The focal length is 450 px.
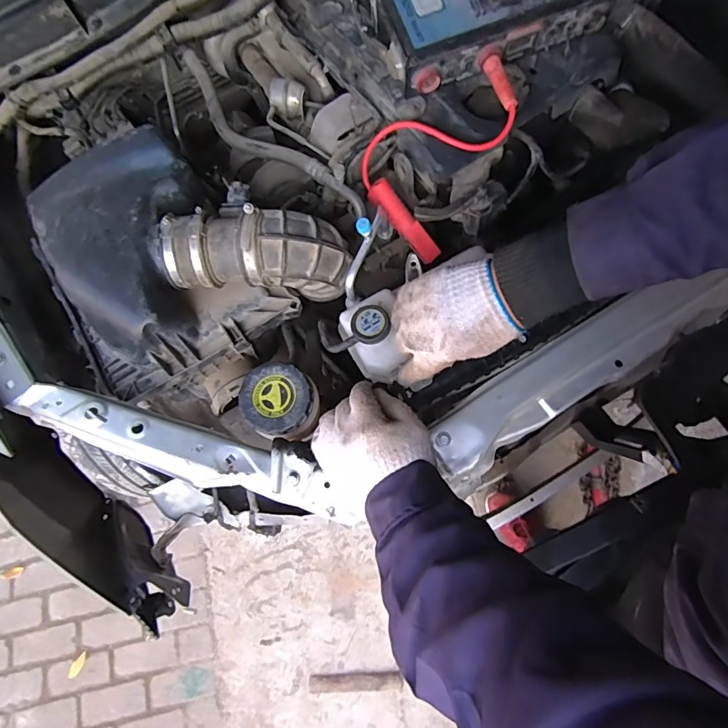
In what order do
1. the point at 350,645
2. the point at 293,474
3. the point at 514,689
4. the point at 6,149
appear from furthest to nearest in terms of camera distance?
the point at 350,645 > the point at 6,149 > the point at 293,474 > the point at 514,689

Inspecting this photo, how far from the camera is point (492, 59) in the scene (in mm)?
587

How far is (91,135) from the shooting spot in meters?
0.813

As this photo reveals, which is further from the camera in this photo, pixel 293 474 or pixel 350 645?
pixel 350 645

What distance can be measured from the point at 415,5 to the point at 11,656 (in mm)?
1935

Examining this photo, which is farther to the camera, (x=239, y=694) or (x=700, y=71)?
(x=239, y=694)

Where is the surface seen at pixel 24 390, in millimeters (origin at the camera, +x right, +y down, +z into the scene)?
(-408, 31, 547)

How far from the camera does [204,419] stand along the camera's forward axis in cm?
83.1

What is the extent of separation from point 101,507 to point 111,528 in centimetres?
5.4

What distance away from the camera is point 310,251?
0.550m

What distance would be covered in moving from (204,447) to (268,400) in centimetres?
8.9

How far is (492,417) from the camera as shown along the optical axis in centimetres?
51.1

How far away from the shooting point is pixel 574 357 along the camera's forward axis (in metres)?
0.527

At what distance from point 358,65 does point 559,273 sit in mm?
498

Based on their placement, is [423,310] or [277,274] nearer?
[423,310]

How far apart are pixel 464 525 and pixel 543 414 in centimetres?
21.0

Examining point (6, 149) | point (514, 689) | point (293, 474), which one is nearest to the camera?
point (514, 689)

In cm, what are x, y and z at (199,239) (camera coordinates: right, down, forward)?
(-19.5, -14.8, 53.9)

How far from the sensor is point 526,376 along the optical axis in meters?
0.520

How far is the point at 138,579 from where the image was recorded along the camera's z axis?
0.639 metres

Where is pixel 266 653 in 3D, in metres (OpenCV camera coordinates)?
(-0.296, 0.877, 1.376)

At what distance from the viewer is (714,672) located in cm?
34.5

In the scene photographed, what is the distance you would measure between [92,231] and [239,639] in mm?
1326
